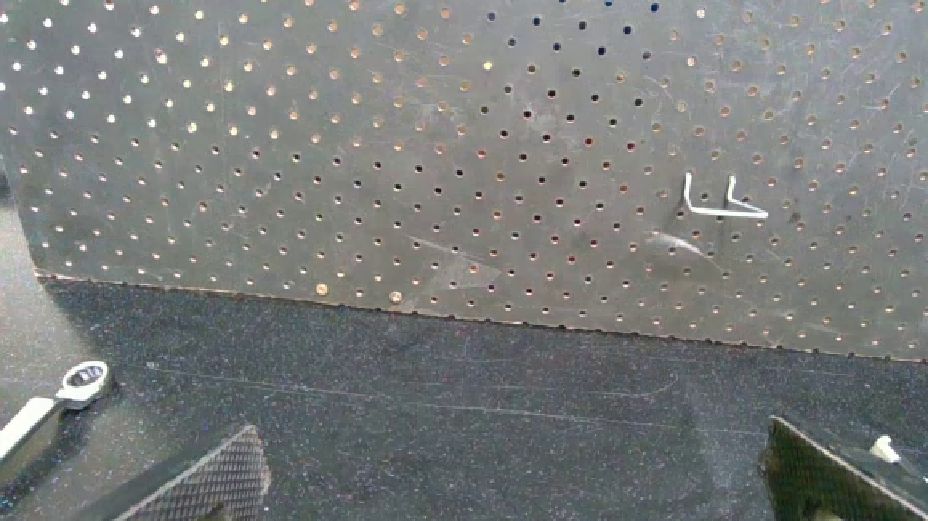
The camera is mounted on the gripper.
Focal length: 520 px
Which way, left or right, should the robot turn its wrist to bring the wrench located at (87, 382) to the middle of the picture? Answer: Left.
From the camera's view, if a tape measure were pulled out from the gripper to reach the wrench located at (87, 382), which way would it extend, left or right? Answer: Left.
